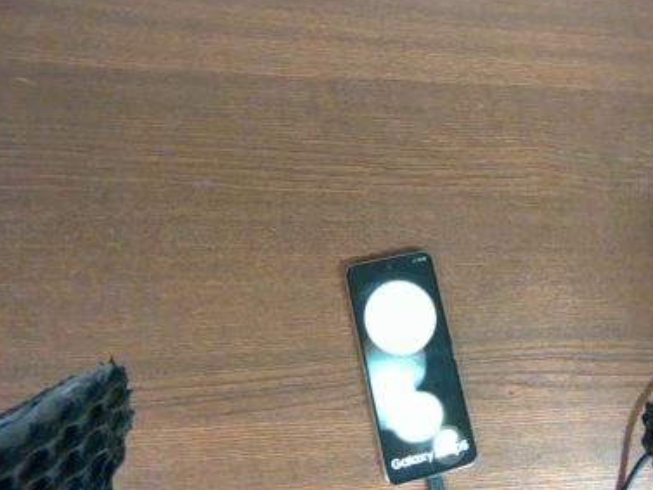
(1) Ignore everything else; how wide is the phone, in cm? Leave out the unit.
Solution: 7.0
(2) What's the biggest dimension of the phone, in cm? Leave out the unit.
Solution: 16.5
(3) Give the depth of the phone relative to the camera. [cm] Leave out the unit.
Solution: 42.5
